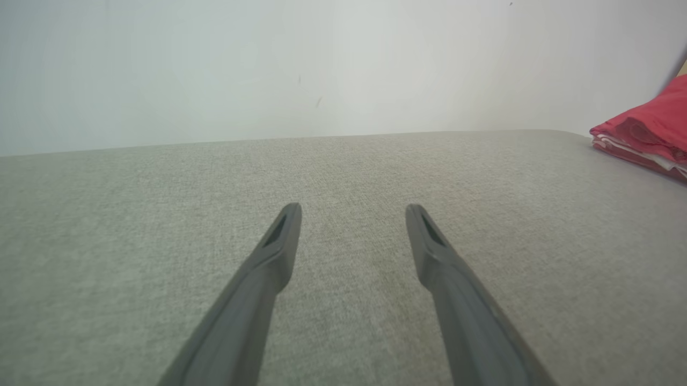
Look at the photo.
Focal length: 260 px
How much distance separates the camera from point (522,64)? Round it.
approx. 57 cm

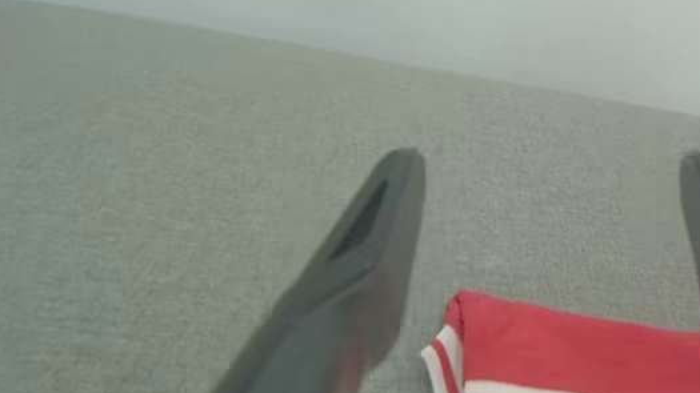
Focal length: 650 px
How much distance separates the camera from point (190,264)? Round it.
approx. 26 cm

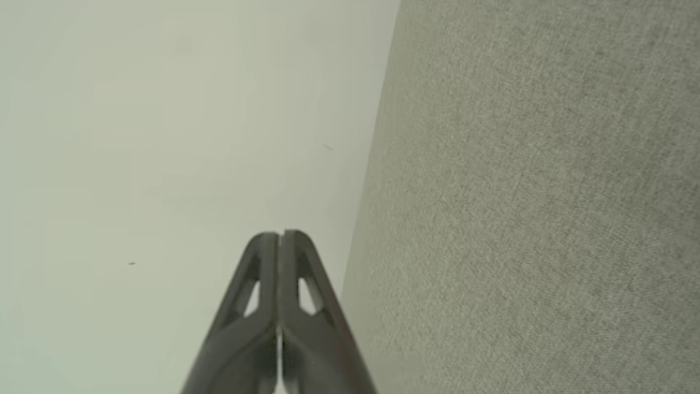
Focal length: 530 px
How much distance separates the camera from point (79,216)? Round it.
approx. 53 cm

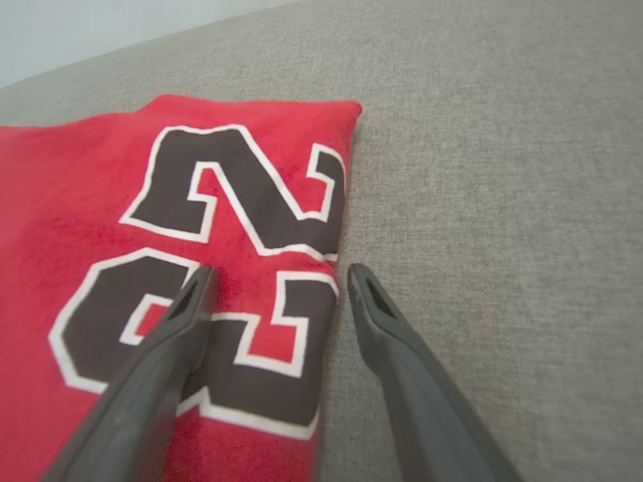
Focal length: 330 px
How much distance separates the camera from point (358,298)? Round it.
approx. 10 cm

